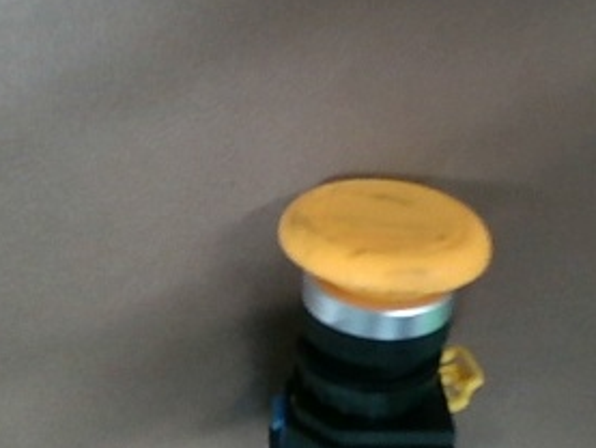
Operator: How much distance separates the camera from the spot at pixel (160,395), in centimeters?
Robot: 18.3
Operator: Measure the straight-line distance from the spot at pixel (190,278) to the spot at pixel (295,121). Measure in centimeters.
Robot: 3.9
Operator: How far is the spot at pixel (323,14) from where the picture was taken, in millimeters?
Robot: 153
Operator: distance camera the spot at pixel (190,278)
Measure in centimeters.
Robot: 17.3
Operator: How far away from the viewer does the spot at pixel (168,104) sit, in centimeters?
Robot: 15.9
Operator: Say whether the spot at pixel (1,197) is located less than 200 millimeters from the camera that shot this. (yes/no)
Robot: yes
